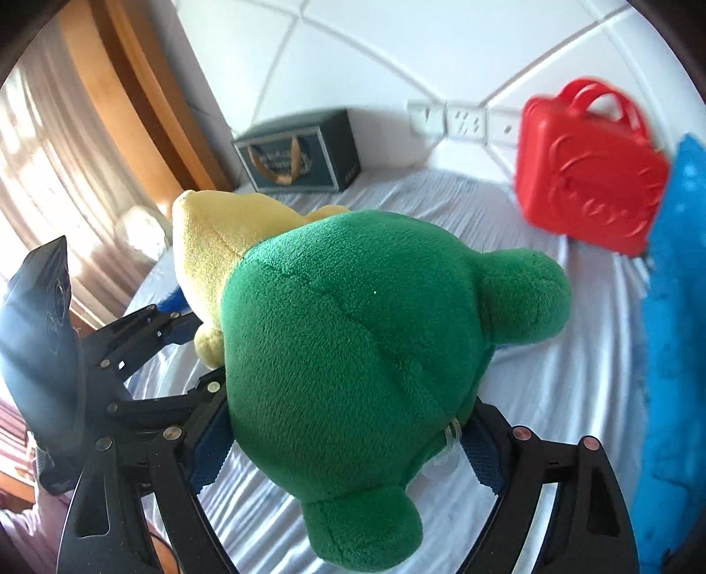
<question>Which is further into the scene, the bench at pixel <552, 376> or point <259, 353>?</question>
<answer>the bench at pixel <552, 376></answer>
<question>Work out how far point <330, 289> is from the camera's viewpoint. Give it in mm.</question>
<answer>about 72 millimetres</answer>
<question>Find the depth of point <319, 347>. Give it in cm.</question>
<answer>about 7.0 centimetres</answer>
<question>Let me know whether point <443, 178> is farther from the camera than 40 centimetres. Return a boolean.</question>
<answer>true</answer>
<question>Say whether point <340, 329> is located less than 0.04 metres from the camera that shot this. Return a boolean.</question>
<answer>false</answer>
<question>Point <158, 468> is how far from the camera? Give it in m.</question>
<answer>about 0.049 metres</answer>
